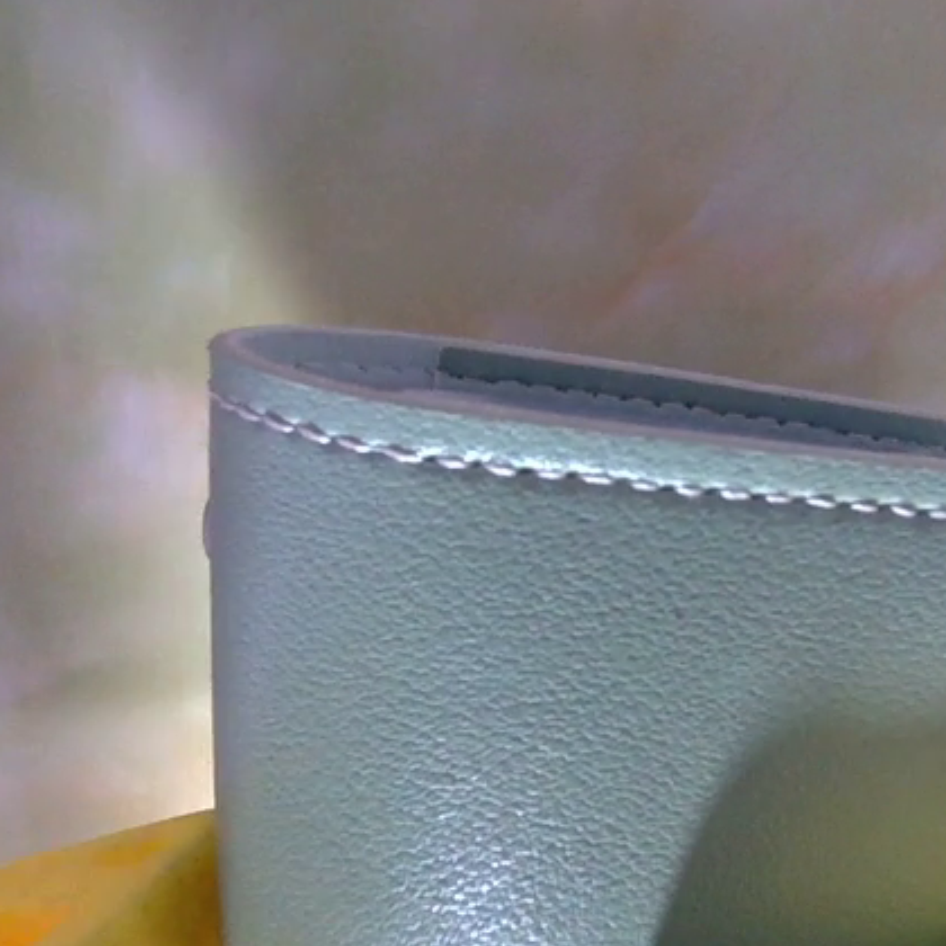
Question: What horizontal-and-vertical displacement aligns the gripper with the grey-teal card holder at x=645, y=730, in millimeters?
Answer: Right: 2 mm, then up: 31 mm.

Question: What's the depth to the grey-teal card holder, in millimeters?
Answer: 60 mm.

